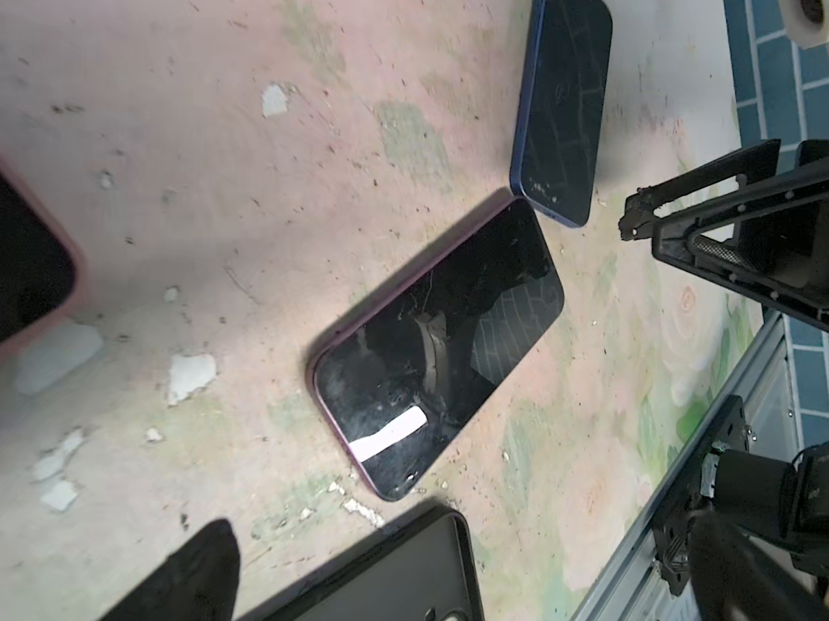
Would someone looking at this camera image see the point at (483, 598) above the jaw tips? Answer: no
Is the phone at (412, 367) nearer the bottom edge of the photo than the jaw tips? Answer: no
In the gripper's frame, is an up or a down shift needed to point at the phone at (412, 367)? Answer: down
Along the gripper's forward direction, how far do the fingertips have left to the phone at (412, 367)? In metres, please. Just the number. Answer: 0.103
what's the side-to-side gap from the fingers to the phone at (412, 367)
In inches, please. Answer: left 0.8
